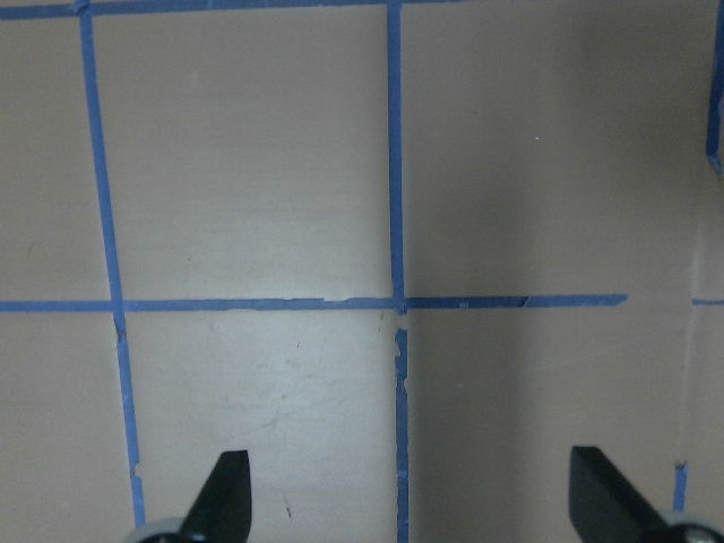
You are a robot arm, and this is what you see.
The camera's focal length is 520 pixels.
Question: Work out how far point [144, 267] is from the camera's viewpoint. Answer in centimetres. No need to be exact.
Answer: 44

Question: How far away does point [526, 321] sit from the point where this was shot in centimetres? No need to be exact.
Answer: 44

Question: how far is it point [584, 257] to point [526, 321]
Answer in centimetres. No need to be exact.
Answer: 7

